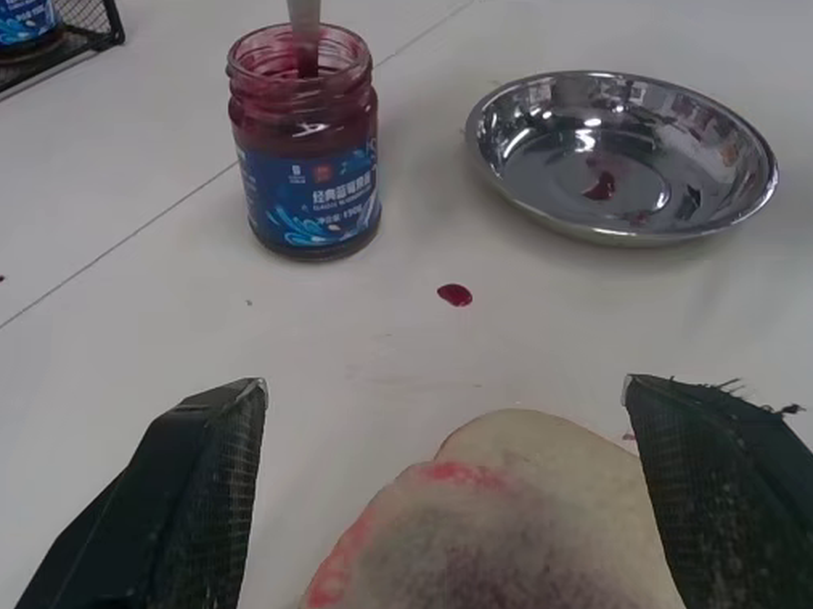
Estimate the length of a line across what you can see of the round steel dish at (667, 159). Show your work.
True size ≈ 13.9 cm
Edge pixels: (469, 159), (775, 159)
Apparent size = 775 - 469 = 306 px
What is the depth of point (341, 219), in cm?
26.1
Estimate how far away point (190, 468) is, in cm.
7.0
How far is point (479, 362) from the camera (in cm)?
23.9
